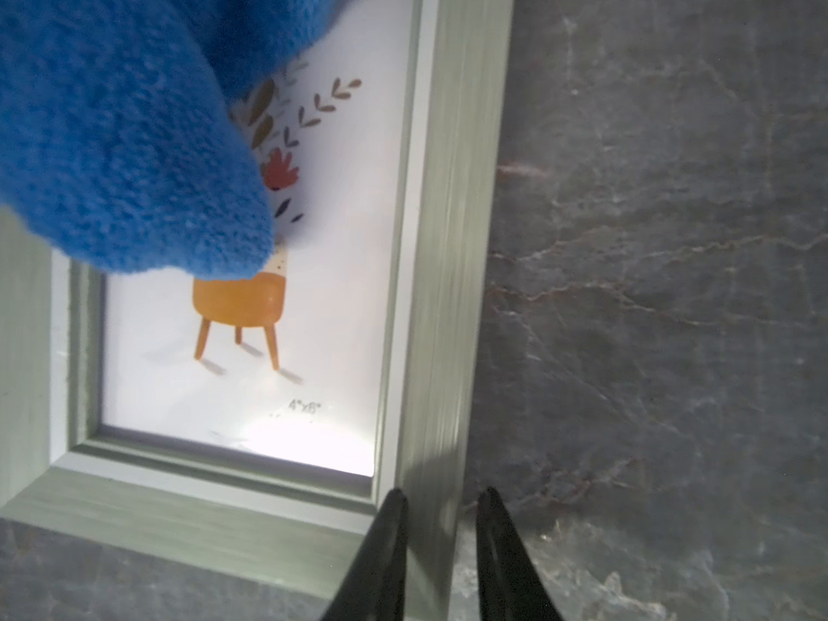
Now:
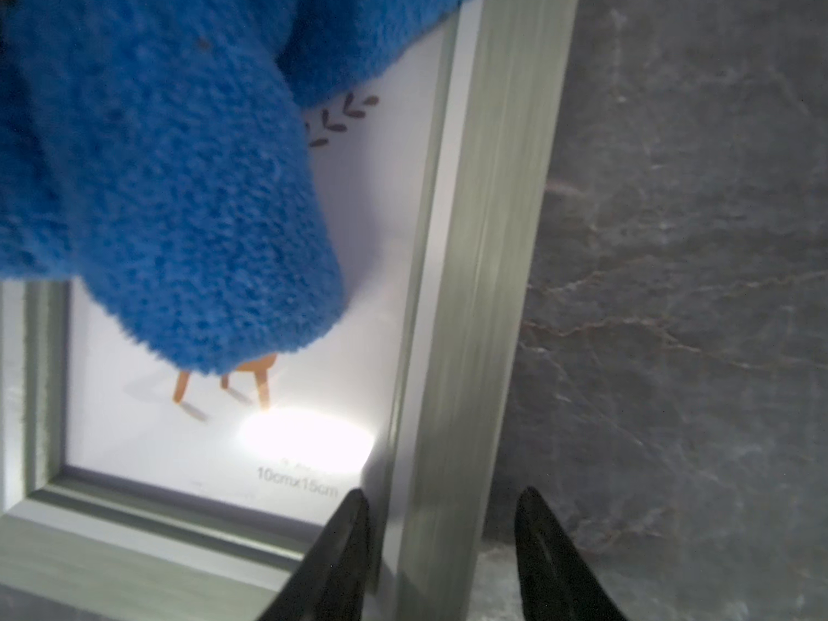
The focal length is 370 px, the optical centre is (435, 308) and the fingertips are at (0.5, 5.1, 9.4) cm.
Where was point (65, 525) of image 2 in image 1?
[103, 472]
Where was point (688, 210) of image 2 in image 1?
[637, 185]
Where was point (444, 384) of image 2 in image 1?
[422, 347]
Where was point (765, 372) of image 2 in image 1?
[714, 328]
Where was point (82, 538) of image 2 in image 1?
[117, 483]
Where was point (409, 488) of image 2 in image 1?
[398, 438]
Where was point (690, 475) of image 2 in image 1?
[651, 427]
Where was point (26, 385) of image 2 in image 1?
[69, 348]
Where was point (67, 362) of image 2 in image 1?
[103, 331]
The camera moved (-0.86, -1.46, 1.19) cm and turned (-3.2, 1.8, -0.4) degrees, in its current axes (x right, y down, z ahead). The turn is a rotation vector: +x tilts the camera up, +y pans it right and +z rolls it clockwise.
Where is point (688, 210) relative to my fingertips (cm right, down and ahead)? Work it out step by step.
In image 1: (637, 185)
Lens distortion: small
Corrected for the turn = (637, 185) rotated by (3.2, -1.8, 0.4) degrees = (627, 165)
Disparity in x = 627 - 688 = -61 px
Pixels from centre = 627 - 435 = 192 px
Depth = (focal length · move right - pixels from centre · move ahead) / disparity = (370 · (-0.86) - 192 · 1.19) / (-61) = (-318.2 - 228.48) / (-61) = -546.68 / (-61) = 9.0 cm
Right of the camera ≈ 6.1 cm
Down from the camera ≈ -2.2 cm
From the fingertips = (right, down, depth) - fingertips = (6.1, -2.2, 9.0) - (0.5, 5.1, 9.4) = (5.6, -7.3, -0.4) cm
Would the fingertips close on that exact spot? no
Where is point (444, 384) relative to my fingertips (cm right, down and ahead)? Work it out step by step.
In image 1: (422, 347)
Lens distortion: small
Corrected for the turn = (422, 347) rotated by (3.2, -1.8, 0.4) degrees = (410, 326)
Disparity in y = 326 - 384 = -58 px
Pixels from centre = 326 - 308 = 18 px
Depth = (focal length · move down - pixels from centre · move ahead) / disparity = (370 · (-1.46) - 18 · 1.19) / (-58) = (-540.2 - 21.42) / (-58) = -561.62 / (-58) = 9.7 cm
Right of the camera = (x - centre x) · depth / focal length = (444 - 435) · 9.7 / 370 = 0.2 cm
Down from the camera = (y - centre y) · depth / focal length = (384 - 308) · 9.7 / 370 = 2.0 cm
From the fingertips = (right, down, depth) - fingertips = (0.2, 2.0, 9.7) - (0.5, 5.1, 9.4) = (-0.3, -3.1, 0.3) cm
Would the fingertips close on that exact spot? no
